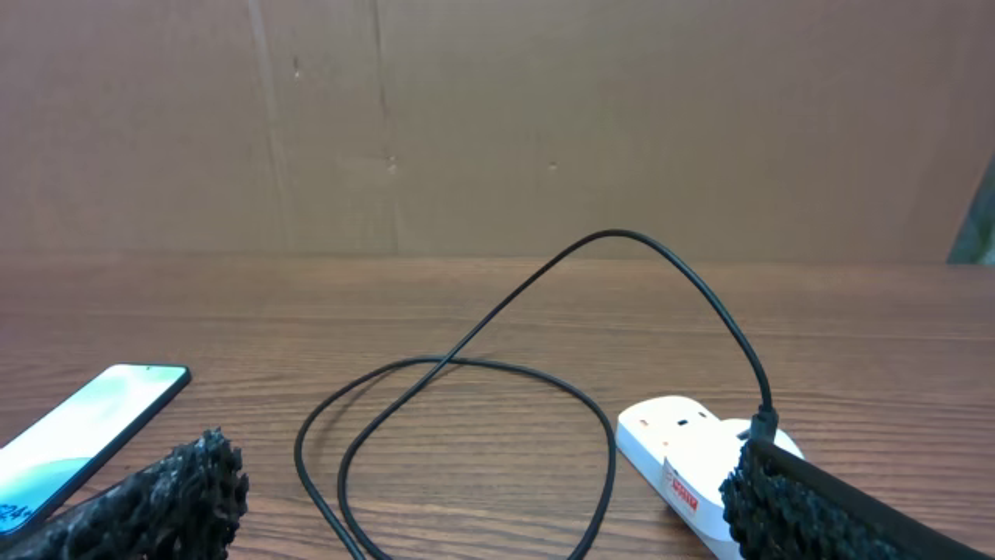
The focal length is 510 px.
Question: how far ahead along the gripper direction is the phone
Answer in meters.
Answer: ~0.188 m

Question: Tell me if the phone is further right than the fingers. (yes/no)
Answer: no

